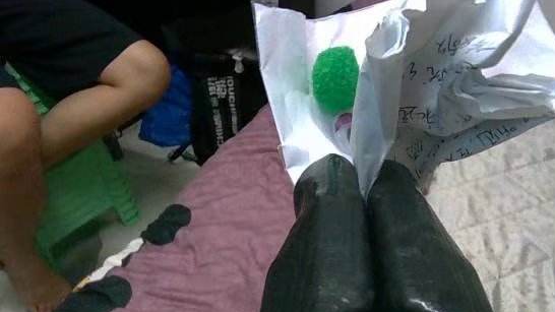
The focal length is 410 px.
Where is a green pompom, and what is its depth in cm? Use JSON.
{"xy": [334, 74], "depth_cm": 12.0}
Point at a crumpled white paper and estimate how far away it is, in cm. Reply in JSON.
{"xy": [459, 60], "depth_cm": 10.3}
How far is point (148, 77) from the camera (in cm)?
91.6
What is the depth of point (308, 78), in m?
0.13
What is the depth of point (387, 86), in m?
0.08
